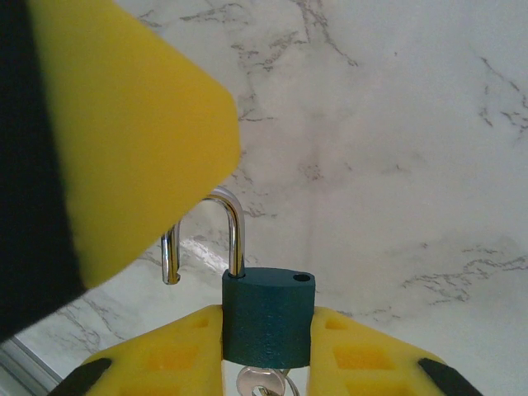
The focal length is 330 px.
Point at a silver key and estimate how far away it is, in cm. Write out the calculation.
Position in the image: (252, 377)
Edges: (236, 381), (285, 381)
Span in pixels = 285 - 236 = 49 px
True span ~ 1.4 cm
Depth = focal length * true span / span in pixels = 330 * 1.4 / 49 = 9.4 cm
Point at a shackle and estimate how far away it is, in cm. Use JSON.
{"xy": [233, 214], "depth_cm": 8.4}
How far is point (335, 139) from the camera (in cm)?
12.7
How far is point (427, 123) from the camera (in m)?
0.117
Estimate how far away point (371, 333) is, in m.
0.075
